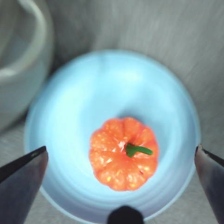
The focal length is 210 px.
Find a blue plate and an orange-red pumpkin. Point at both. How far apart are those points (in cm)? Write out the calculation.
Blue plate: pixel (72, 98), depth ~ 27.5 cm
Orange-red pumpkin: pixel (123, 153), depth ~ 21.0 cm
Offset across the image ~ 8.9 cm
Depth offset = 27.5 - 21.0 = 6.5 cm
Straight-line distance = sqrt(offset across the image**2 + depth offset**2) = sqrt(8.9**2 + 6.5**2) = 11.0 cm
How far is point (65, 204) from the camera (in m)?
0.237
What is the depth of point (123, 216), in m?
0.241
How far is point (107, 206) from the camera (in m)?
0.249
